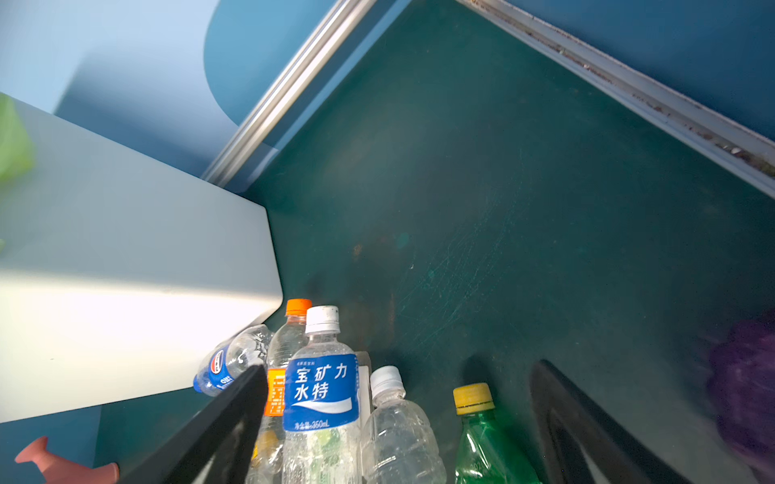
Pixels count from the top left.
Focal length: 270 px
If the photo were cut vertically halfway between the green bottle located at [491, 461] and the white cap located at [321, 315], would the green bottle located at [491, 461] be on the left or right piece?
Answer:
Right.
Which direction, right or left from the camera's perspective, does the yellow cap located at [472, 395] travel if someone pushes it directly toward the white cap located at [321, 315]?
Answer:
Left.
